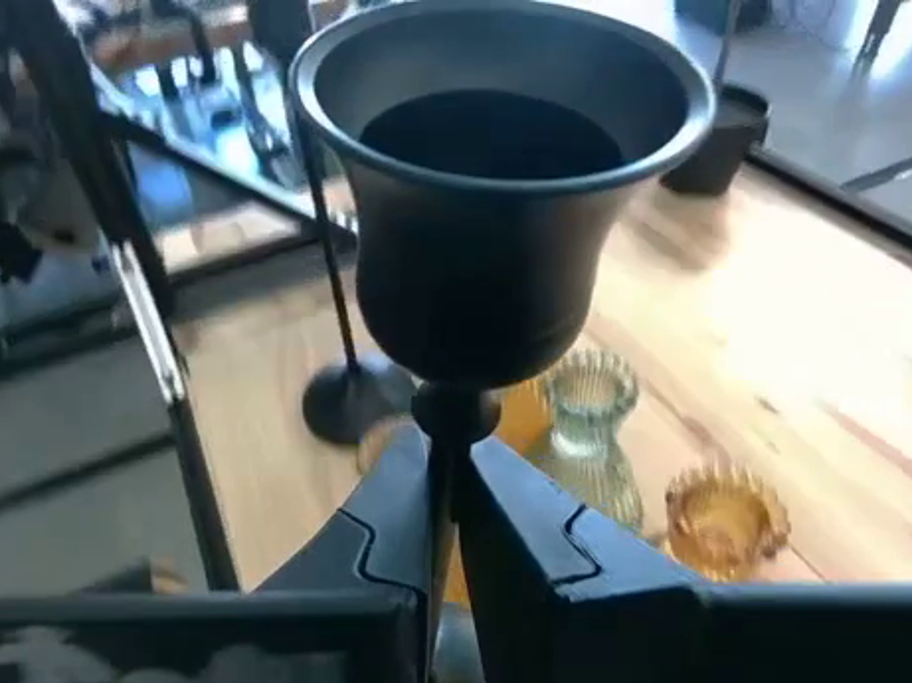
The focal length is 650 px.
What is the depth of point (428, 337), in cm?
8.5
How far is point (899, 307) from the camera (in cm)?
59.9
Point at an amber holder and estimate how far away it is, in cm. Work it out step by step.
Pixel: (725, 517)
Opposite edges: (667, 521), (788, 521)
Size in the image = 788 − 667 = 121 px
True size ≈ 4.0 cm
Depth = focal length × true size / size in the image = 650 × 4.0 / 121 = 21.5 cm
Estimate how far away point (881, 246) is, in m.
0.67
